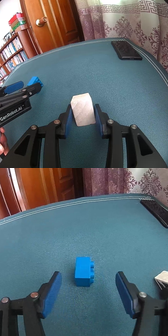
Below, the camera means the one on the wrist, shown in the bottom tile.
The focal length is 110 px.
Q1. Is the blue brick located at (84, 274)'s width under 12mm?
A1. nope

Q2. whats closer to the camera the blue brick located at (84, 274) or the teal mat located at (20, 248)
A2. blue brick

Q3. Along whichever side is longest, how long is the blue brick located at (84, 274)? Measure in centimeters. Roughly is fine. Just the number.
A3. 4

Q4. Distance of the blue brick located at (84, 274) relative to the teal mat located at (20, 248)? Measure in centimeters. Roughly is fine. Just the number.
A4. 17

